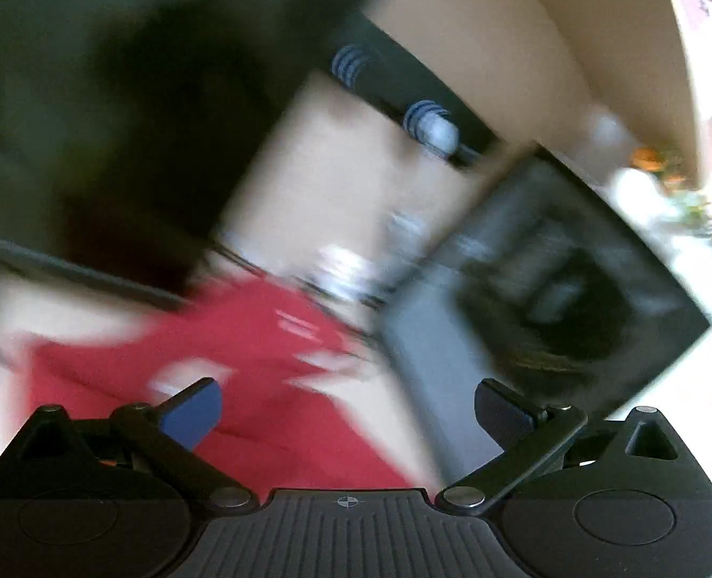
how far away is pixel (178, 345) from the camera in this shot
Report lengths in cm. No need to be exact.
That's 30 cm.
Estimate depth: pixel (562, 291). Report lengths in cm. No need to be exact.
Close to 43 cm.
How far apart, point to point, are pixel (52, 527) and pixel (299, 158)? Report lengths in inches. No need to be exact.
About 19 in apart.
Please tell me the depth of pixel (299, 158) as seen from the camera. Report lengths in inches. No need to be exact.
It's 18 in away.
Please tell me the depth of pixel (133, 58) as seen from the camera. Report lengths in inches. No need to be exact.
Maybe 7 in.
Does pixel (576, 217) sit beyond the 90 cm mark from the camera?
No.
